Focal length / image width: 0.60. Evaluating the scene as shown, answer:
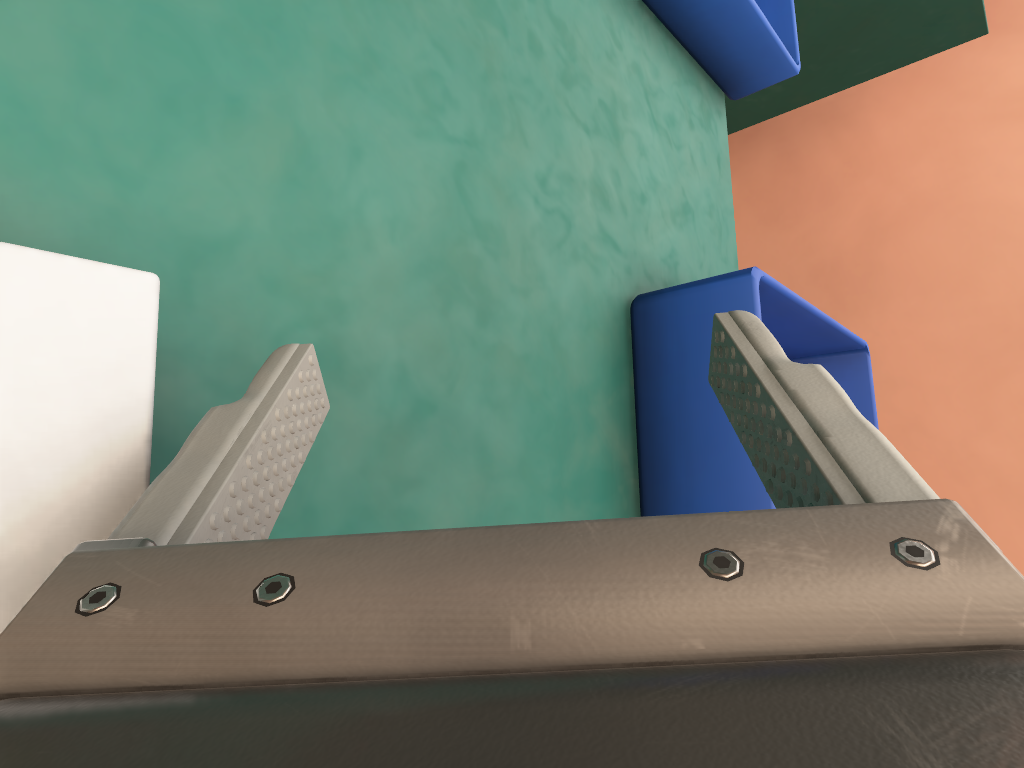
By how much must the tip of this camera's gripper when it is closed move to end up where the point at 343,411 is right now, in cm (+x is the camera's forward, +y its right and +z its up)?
(9.2, -6.9, -1.7)

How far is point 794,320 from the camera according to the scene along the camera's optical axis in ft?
1.623

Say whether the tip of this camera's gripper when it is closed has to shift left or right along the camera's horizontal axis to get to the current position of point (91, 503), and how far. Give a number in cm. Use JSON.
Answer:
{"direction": "left", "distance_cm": 8.5}

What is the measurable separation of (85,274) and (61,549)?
2.19 inches

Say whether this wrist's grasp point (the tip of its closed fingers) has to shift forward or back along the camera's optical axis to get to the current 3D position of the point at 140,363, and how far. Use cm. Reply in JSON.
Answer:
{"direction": "back", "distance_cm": 2.7}

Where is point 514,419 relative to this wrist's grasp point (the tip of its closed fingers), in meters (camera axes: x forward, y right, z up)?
(0.172, 0.001, -0.025)

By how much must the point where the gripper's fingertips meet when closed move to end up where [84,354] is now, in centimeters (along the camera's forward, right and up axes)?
(-3.5, -8.8, 0.0)

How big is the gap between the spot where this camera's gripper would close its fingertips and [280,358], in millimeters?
58

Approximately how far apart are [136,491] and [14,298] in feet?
0.145

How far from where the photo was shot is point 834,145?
66.15 inches

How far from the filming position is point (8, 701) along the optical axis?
0.063 m

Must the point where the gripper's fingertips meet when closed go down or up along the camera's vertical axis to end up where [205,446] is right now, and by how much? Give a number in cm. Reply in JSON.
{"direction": "down", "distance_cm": 1.8}

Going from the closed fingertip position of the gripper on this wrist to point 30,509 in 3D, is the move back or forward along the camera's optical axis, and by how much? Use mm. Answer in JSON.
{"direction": "back", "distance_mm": 45}

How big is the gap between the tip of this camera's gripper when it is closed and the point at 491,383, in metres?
0.162

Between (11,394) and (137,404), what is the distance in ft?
0.071

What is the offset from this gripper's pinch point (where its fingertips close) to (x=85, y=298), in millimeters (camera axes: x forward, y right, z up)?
(-33, -89, 12)

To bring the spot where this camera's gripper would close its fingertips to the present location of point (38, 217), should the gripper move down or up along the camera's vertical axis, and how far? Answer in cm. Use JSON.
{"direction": "up", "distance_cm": 4.3}

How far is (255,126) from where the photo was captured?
0.242m

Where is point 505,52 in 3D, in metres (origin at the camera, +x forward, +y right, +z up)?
(0.370, -0.004, 0.195)

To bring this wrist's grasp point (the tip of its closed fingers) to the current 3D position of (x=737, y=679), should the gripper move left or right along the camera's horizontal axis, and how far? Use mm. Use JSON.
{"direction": "right", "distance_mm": 20}
